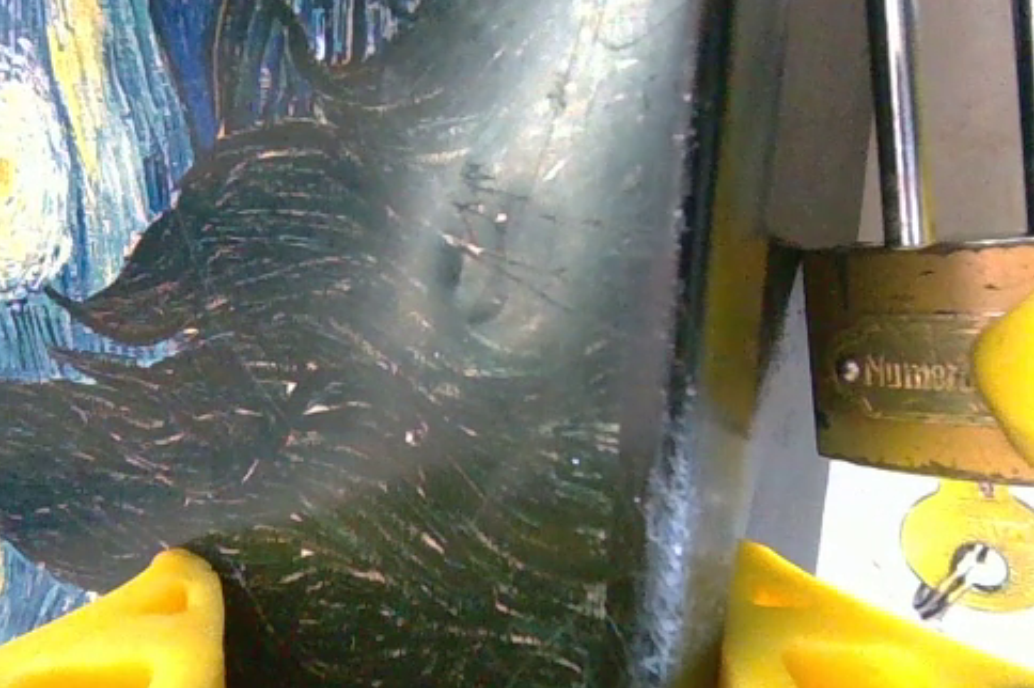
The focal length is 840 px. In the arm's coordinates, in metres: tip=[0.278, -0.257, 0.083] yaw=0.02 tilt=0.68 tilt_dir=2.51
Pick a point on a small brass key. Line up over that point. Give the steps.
Small brass key: pixel (979, 548)
Going straight down, the gripper lands at: (478, 606)
Gap right in the image ~ 0.046 m
Gap up in the image ~ -0.006 m (measured in the arm's xy plane; from this camera angle, the point appears above the landing spot)
Image right, in the arm's axes = (cos(yaw), sin(yaw)) = (cos(0.02), sin(0.02)) = (1.000, 0.020)
Image up, in the arm's axes = (-sin(yaw), cos(yaw)) = (-0.020, 1.000)
Move = gap right * image right + gap up * image up = 0.046 * (1.000, 0.020) + (-0.006) * (-0.020, 1.000) = (0.046, -0.005) m
Goal = tip + move = (0.278, -0.257) + (0.046, -0.005) = (0.324, -0.262) m
Length of the move = sqrt(0.046**2 + (-0.005)**2) = 0.046 m
Lined up to begin with (within 0.02 m)? 0.046 >= 0.02, so no
